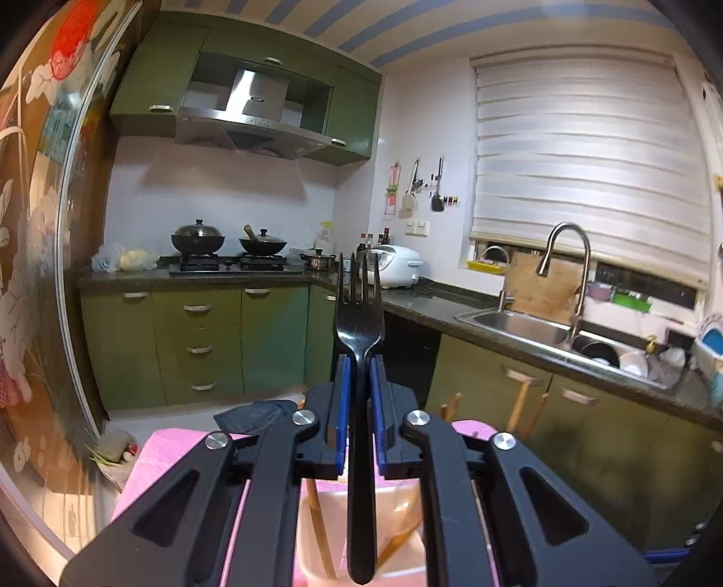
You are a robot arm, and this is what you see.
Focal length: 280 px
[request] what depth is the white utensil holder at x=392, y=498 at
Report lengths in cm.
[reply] 14.2 cm
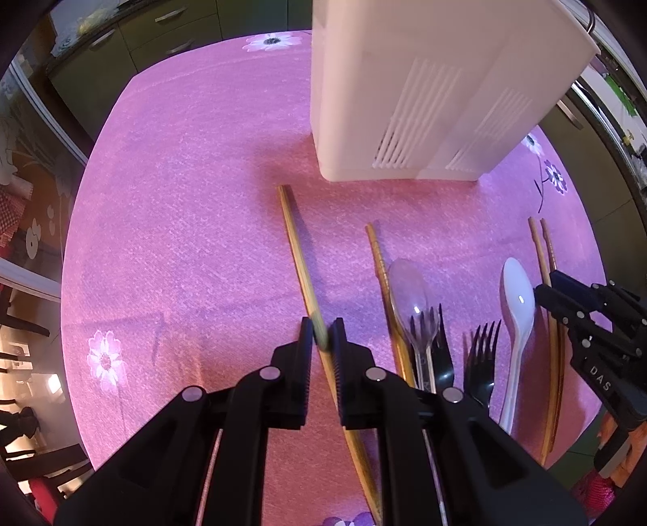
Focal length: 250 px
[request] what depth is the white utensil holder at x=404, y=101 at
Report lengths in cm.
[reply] 8.9 cm
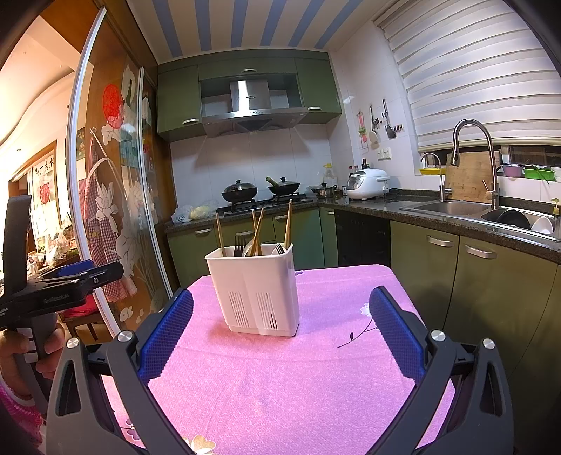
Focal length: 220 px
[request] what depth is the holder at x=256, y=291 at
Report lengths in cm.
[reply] 33.4 cm
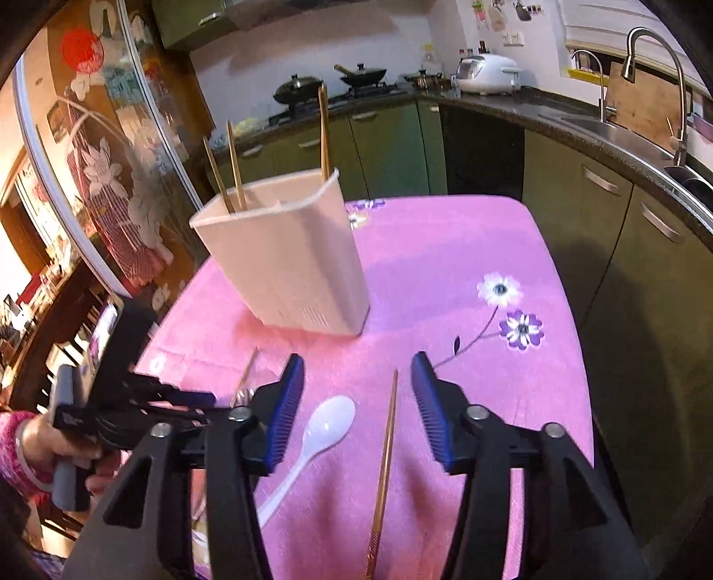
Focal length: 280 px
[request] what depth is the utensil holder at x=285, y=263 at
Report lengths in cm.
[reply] 21.9 cm
